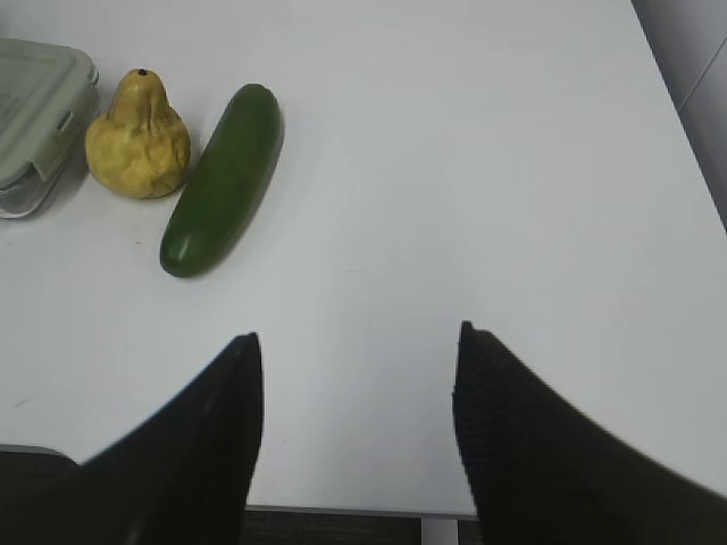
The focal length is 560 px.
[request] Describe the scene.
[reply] A mostly empty white surface holds a yellowish pear-shaped item, a dark green cucumber and part of a grey-green container, all grouped at the upper left. Two dark gripper fingers reach in from the bottom of the view.
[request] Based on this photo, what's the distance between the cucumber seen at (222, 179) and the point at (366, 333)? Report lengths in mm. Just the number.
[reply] 144
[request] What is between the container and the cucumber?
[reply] The yellowish pear-shaped item is between them.
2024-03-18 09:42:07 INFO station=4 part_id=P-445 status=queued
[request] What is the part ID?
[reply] The part ID is P-445.
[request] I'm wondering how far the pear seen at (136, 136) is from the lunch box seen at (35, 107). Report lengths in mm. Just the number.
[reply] 75
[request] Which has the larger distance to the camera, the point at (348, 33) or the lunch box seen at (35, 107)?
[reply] point at (348, 33)
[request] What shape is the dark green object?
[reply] It is long and cylindrical with rounded ends.
